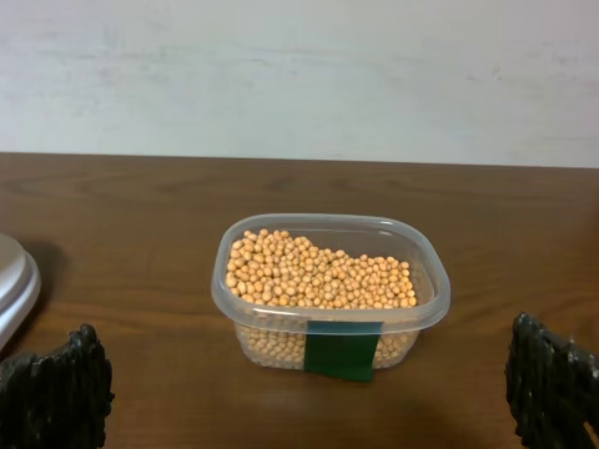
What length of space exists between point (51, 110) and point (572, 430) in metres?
0.659

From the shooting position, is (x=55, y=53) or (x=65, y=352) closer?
(x=65, y=352)

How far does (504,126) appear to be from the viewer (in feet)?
2.038

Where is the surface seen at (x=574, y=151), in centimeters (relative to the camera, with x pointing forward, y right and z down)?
(65.1, 44.6, -11.8)

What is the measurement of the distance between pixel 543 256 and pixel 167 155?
1.675 feet

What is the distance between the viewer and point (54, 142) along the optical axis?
1.915 feet

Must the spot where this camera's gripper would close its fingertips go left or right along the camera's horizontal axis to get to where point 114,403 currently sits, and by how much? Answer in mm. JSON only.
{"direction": "left", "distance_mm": 121}

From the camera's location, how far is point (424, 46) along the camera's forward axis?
0.554m

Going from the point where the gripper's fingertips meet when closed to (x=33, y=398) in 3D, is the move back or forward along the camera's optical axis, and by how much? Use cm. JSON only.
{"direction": "back", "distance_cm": 2.0}

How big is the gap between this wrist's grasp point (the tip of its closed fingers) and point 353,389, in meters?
0.205

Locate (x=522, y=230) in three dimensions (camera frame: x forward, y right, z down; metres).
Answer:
(0.479, 0.264, 0.007)

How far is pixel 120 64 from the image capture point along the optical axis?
1.760 feet

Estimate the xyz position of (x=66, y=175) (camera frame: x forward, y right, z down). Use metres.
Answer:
(0.537, -0.311, -0.066)

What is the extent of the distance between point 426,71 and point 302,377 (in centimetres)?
46.6

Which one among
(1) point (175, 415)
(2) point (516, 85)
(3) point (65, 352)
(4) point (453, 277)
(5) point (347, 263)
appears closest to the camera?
(3) point (65, 352)

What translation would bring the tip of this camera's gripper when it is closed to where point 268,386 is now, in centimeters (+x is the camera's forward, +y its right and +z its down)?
(18.5, -2.1, 7.7)

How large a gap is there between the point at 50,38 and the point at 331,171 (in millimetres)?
409

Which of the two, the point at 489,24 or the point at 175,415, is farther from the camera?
the point at 489,24

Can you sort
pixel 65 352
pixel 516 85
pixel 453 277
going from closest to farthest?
pixel 65 352, pixel 453 277, pixel 516 85

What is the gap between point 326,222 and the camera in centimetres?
33.1

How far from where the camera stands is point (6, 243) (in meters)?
0.339

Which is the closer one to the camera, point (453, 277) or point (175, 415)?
point (175, 415)

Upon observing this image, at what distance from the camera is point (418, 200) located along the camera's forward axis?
0.532 meters

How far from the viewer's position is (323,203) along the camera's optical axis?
1.667 ft

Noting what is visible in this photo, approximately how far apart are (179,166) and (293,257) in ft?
1.105

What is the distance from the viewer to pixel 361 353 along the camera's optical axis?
0.269m

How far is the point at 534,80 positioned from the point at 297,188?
388 millimetres
